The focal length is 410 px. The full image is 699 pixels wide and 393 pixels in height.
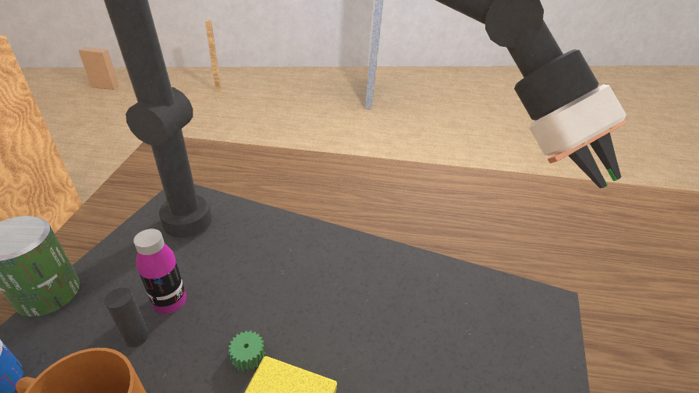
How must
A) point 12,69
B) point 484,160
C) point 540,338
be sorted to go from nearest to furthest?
point 540,338, point 12,69, point 484,160

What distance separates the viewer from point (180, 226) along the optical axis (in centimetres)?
61.3

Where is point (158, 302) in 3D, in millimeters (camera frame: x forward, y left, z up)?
(510, 239, -133)

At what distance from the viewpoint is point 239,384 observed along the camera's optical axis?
46.1cm

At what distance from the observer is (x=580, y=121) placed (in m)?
0.41

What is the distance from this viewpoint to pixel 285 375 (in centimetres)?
43.8

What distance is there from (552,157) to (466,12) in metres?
0.18

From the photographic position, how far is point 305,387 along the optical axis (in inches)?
16.92

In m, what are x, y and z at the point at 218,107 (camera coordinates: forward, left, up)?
(2.735, 0.884, 0.601)

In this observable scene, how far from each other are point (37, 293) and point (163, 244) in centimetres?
16.7

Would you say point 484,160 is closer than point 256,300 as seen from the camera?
No

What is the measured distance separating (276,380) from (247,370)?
57 mm

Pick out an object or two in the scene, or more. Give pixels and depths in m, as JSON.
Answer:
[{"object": "can", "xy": [34, 267], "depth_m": 0.470}, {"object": "gear", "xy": [246, 350], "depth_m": 0.471}, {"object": "bottle", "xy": [159, 272], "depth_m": 0.480}]

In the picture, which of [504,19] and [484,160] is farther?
[484,160]

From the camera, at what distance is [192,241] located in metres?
0.63

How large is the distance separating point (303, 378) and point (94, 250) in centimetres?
38.5

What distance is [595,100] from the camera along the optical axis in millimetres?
411

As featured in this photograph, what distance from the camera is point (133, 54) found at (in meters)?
0.47
